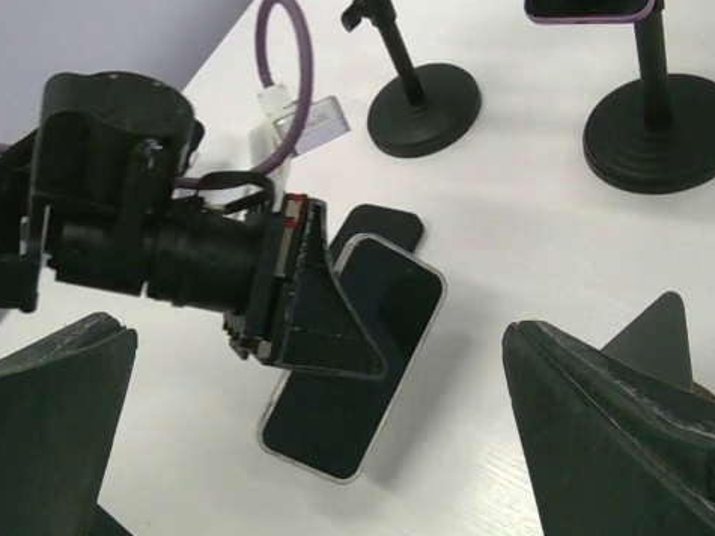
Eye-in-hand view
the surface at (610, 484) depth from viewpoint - 98 millimeters
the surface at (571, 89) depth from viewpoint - 573 millimeters
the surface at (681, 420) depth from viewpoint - 87 millimeters
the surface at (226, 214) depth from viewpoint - 368 millimeters
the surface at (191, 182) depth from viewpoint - 351 millimeters
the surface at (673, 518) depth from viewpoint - 81 millimeters
